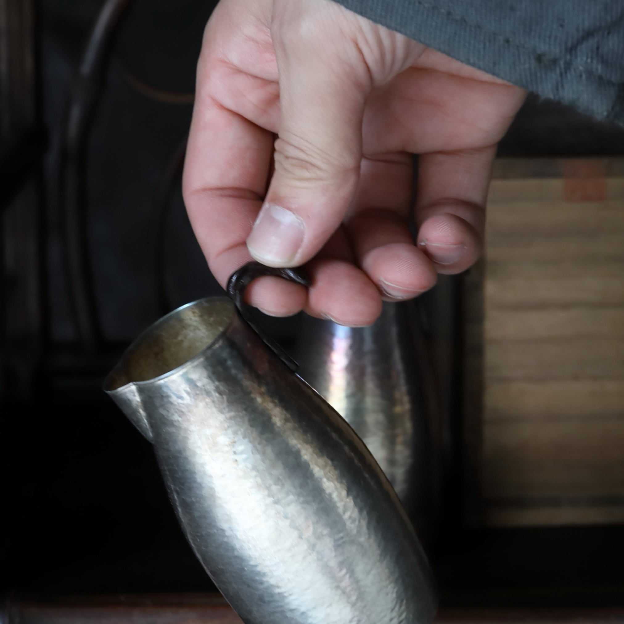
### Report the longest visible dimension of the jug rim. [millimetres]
41 millimeters.

